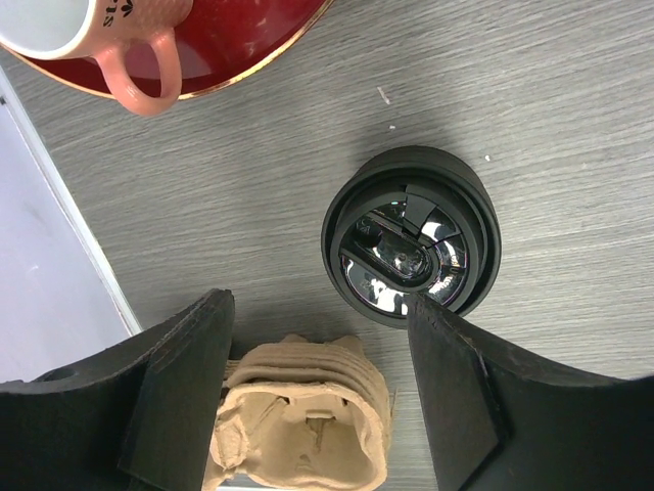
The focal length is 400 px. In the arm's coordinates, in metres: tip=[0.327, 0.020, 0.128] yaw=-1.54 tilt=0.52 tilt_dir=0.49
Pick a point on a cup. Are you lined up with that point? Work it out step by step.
Cup: pixel (42, 30)
Where the gripper would land: (344, 246)
Error right in the picture: about -0.117 m
Error up in the picture: about 0.092 m
Picture right, in the arm's axes = (cos(yaw), sin(yaw)) = (cos(-1.54), sin(-1.54)) = (0.031, -1.000)
Picture up, in the arm's axes = (-sin(yaw), cos(yaw)) = (1.000, 0.031)
Move = error right * picture right + error up * picture up = -0.117 * (0.031, -1.000) + 0.092 * (1.000, 0.031) = (0.088, 0.120) m
Target = tip + move = (0.327, 0.020) + (0.088, 0.120) = (0.415, 0.140) m
Length of the move = sqrt(0.088^2 + 0.120^2) = 0.149 m
Lined up (within 0.02 m)? 0.149 >= 0.02, so no
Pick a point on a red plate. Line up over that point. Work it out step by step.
Red plate: pixel (228, 38)
Where the gripper would land: (344, 246)
Error right in the picture: about -0.081 m
Error up in the picture: about 0.095 m
Picture right, in the arm's axes = (cos(yaw), sin(yaw)) = (cos(-1.54), sin(-1.54)) = (0.031, -1.000)
Picture up, in the arm's axes = (-sin(yaw), cos(yaw)) = (1.000, 0.031)
Move = error right * picture right + error up * picture up = -0.081 * (0.031, -1.000) + 0.095 * (1.000, 0.031) = (0.092, 0.084) m
Target = tip + move = (0.327, 0.020) + (0.092, 0.084) = (0.419, 0.104) m
Length of the move = sqrt(0.092^2 + 0.084^2) = 0.125 m
Lined up already (within 0.02 m)? 0.125 >= 0.02, so no
